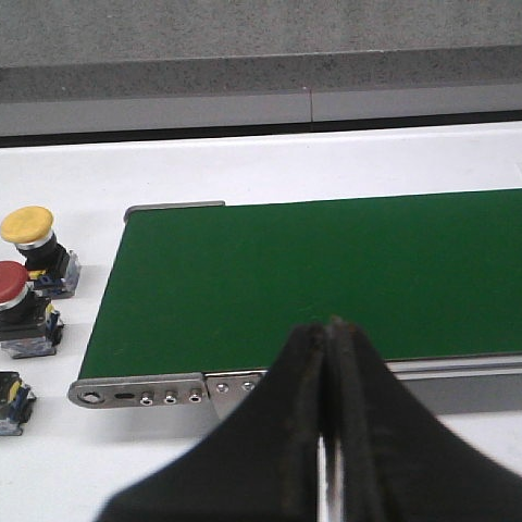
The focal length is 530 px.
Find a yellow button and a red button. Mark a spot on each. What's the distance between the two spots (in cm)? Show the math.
Yellow button: at (26, 223), depth ≈ 40.6 cm
Red button: at (0, 282), depth ≈ 36.6 cm
Difference in the image plane ≈ 4.1 cm
Depth difference = 40.6 − 36.6 = 4.0 cm
Total distance = √(difference in the image plane² + depth difference²) = √(4.1² + 4.0²) = 5.7 cm
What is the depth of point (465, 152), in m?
0.578
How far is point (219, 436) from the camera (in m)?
0.072
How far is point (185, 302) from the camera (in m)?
0.359
